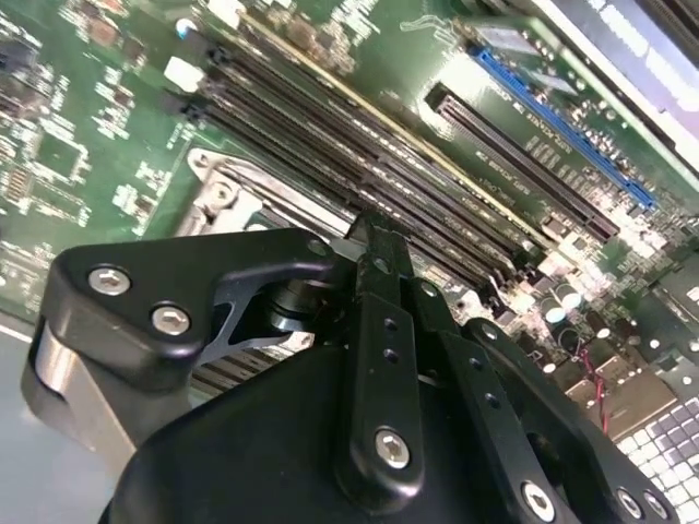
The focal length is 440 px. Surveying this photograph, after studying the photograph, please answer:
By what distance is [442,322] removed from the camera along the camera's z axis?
0.360 feet

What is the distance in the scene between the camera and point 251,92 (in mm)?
146

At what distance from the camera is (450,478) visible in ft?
0.227

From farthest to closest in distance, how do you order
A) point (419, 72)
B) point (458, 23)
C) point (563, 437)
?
1. point (419, 72)
2. point (458, 23)
3. point (563, 437)

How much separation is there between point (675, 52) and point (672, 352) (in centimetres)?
15.1

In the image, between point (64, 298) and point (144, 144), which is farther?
point (144, 144)

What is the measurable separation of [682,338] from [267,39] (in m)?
0.203

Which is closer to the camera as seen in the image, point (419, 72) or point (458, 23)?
point (458, 23)

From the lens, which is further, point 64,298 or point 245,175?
point 245,175

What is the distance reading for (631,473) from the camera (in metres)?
0.084

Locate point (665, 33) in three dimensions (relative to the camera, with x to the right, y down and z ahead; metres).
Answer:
(0.058, -0.042, 0.079)

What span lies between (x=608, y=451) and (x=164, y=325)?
0.293 ft

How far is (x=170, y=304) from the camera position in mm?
72

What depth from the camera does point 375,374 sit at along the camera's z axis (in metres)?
0.075

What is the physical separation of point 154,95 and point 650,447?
0.238 metres

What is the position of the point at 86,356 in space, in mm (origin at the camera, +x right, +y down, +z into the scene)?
(-41, 15, 67)

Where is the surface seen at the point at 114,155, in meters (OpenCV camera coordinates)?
(-0.087, -0.039, 0.161)

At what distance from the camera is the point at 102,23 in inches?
5.42

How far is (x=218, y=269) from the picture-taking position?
0.281 ft

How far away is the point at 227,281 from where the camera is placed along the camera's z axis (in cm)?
8.6

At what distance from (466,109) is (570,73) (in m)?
0.063

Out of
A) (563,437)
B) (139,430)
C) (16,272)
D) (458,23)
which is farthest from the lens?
(16,272)

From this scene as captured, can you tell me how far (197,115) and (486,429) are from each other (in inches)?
5.00
